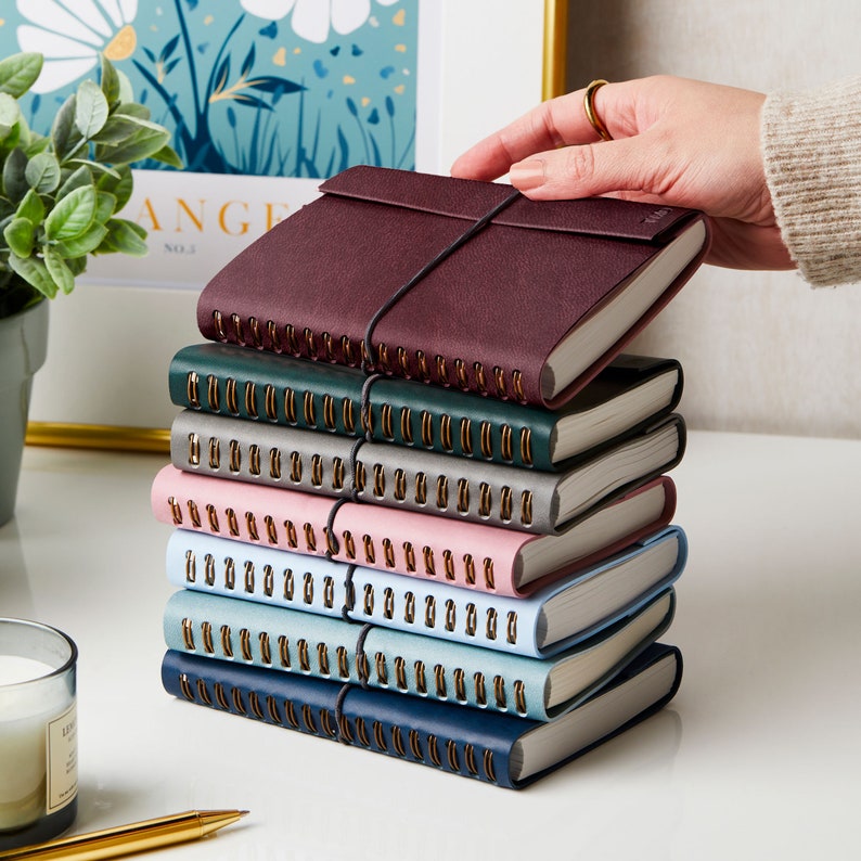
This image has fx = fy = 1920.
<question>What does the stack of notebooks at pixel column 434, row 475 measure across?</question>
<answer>~179 mm.</answer>
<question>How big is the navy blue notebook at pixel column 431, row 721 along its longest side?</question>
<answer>~175 mm.</answer>
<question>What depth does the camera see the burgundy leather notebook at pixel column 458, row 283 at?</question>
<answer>~658 mm.</answer>
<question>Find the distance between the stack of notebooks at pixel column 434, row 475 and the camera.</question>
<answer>~645 mm.</answer>
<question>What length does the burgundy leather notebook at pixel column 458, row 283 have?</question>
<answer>~171 mm.</answer>
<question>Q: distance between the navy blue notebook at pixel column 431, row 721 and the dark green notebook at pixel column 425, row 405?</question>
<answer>~108 mm.</answer>
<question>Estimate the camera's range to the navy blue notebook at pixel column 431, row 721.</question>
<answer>~653 mm.</answer>
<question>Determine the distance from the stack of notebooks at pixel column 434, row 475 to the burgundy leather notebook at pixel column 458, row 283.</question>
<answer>~67 mm.</answer>
